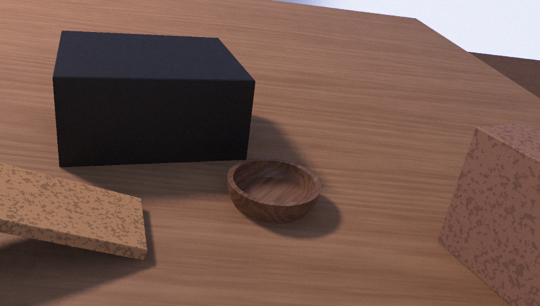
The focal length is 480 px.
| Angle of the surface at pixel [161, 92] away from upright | 0° |
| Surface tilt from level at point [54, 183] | 20° |
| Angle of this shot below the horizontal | 26° |
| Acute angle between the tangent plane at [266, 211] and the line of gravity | 12° |
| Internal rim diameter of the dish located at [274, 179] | 2 inches |
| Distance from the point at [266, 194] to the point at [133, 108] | 4 inches |
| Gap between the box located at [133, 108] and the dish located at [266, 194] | 1 inch |
